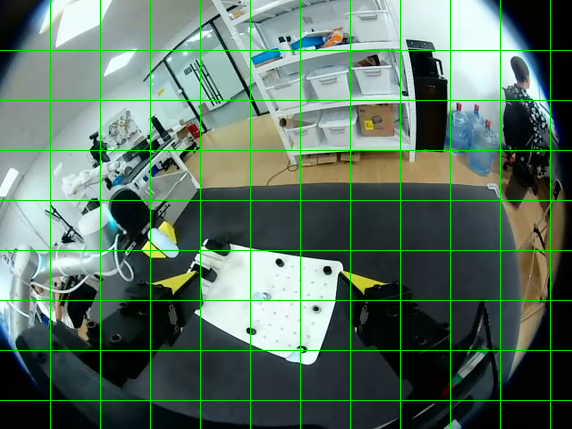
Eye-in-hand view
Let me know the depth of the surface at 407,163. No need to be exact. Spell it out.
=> One hundred thirty centimetres.
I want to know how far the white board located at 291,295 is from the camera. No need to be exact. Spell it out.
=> Twenty-six centimetres.
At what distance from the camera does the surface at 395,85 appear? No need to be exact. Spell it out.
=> One hundred fourteen centimetres.
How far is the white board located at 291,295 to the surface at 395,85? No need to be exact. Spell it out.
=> One hundred eighty-one centimetres.
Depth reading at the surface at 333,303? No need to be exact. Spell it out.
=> Twenty-three centimetres.
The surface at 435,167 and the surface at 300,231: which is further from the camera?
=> The surface at 435,167.
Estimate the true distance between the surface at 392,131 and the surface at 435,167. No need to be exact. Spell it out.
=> Fifty centimetres.
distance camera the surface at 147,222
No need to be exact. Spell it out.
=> Thirty centimetres.
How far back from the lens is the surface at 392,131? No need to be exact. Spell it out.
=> One hundred thirty-two centimetres.
